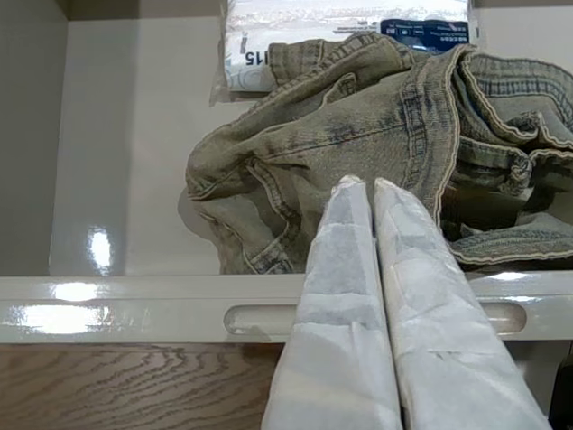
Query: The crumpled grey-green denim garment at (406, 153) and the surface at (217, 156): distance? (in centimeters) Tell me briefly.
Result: Straight-line distance, the crumpled grey-green denim garment at (406, 153) to the surface at (217, 156): 12.9 centimetres.
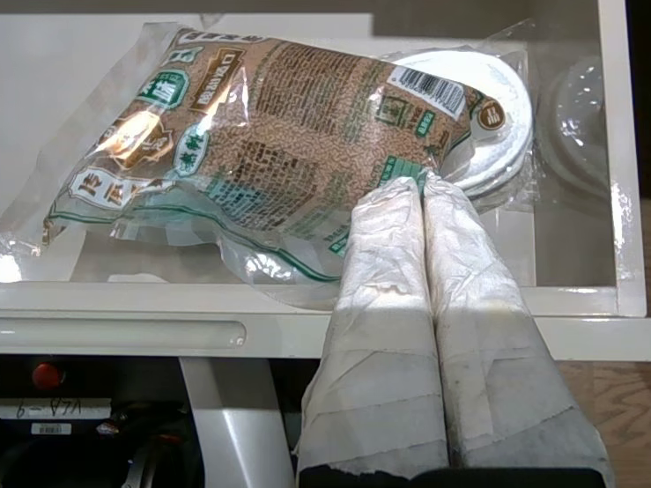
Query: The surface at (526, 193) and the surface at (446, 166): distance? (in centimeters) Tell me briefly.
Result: Straight-line distance, the surface at (526, 193) to the surface at (446, 166): 8.1 centimetres.
